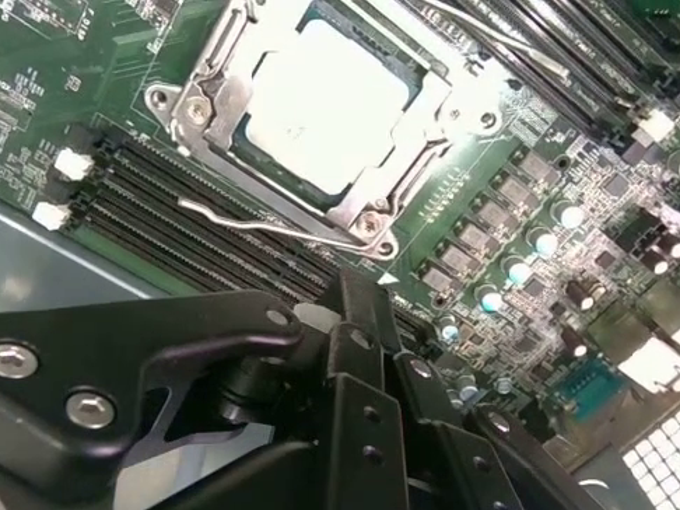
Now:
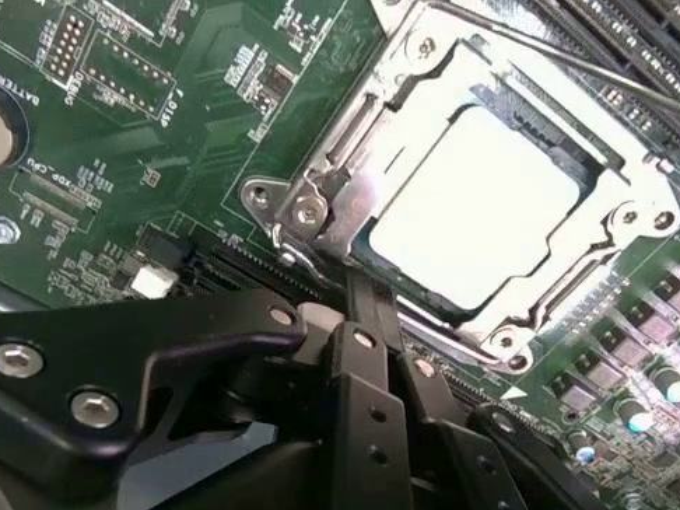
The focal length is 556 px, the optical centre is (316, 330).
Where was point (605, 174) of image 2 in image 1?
[428, 76]
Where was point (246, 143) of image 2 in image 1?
[146, 54]
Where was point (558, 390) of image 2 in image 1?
[421, 273]
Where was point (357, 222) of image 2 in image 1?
[235, 117]
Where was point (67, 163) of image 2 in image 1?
[7, 70]
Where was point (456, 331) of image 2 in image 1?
[328, 217]
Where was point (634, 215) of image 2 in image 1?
[458, 112]
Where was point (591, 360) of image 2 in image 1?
[445, 246]
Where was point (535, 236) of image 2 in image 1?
[379, 130]
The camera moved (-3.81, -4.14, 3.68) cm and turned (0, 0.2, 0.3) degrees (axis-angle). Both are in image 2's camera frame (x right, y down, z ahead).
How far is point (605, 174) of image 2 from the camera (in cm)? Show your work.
In image 1: (428, 76)
Lens distortion: small
Without the rotation = (428, 76) rotated by (0, -0.2, -0.3) degrees = (425, 76)
Disparity in x = 425 - 605 = -180 px
Pixels from centre = 425 - 316 = 109 px
Depth = (focal length × move right - pixels from centre × move ahead) / disparity = (556 × (-3.81) - 109 × 3.68) / (-180) = (-2118.36 - 401.12) / (-180) = -2519.48 / (-180) = 14.0 cm
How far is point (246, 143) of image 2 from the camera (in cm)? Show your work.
In image 1: (146, 54)
Lens distortion: small
Without the rotation = (146, 54) rotated by (0, -0.2, -0.3) degrees = (142, 55)
Disparity in x = 142 - 246 = -104 px
Pixels from centre = 142 - 316 = -174 px
Depth = (focal length × move right - pixels from centre × move ahead) / disparity = (556 × (-3.81) - (-174) × 3.68) / (-104) = (-2118.36 - (-640.32)) / (-104) = -1478.04 / (-104) = 14.2 cm
